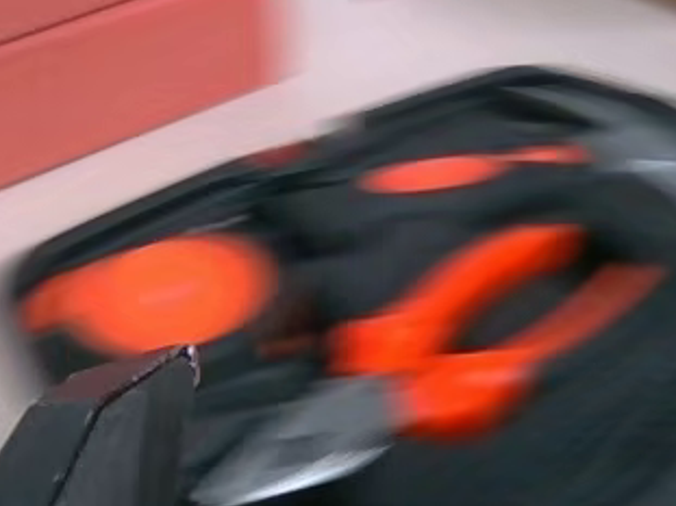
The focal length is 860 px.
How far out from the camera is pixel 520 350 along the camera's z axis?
0.211m

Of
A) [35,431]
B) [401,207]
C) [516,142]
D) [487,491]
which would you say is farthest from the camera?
[516,142]

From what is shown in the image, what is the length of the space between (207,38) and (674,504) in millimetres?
258

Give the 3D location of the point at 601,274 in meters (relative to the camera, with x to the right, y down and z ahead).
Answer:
(0.076, 0.006, 0.244)

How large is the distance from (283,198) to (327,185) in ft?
0.051

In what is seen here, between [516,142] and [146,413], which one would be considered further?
[516,142]

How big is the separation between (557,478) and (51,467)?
5.25 inches

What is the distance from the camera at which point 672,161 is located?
0.292 m

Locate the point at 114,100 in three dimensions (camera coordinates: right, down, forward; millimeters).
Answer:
(-83, -56, 338)

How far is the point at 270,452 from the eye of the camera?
0.610 feet

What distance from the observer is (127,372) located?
0.091m

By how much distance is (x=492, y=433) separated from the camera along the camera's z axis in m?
0.188

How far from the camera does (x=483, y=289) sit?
0.232 metres

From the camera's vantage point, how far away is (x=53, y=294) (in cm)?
22.5

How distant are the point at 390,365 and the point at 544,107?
166 mm

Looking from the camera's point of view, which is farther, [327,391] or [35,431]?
[327,391]

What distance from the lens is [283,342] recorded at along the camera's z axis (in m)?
0.213

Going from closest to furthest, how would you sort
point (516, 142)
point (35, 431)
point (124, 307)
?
point (35, 431), point (124, 307), point (516, 142)

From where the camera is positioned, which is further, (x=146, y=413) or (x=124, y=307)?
(x=124, y=307)

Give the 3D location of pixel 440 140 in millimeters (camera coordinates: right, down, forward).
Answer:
(37, -40, 312)

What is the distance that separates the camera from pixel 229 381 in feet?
0.659

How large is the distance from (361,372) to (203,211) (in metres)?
0.091

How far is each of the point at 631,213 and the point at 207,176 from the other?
133 millimetres
